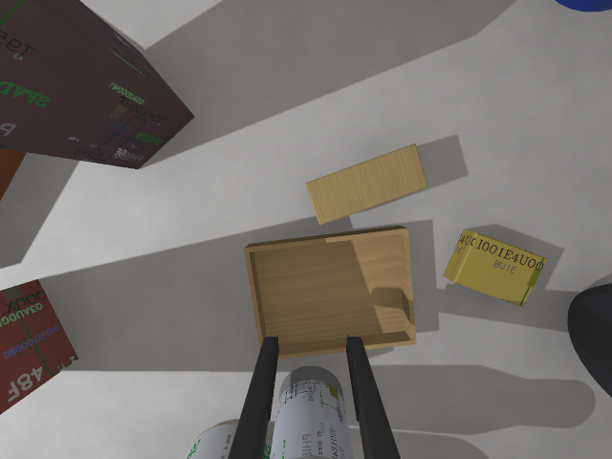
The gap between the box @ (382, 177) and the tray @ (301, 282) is 10 mm.
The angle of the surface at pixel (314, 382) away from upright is 1 degree.
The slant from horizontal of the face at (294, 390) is 90 degrees.
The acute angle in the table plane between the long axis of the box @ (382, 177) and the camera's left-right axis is 20 degrees.
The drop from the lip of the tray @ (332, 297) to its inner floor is 12 mm.
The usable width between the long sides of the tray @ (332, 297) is 74 mm.
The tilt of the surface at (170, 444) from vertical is 90 degrees.
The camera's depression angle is 82 degrees.
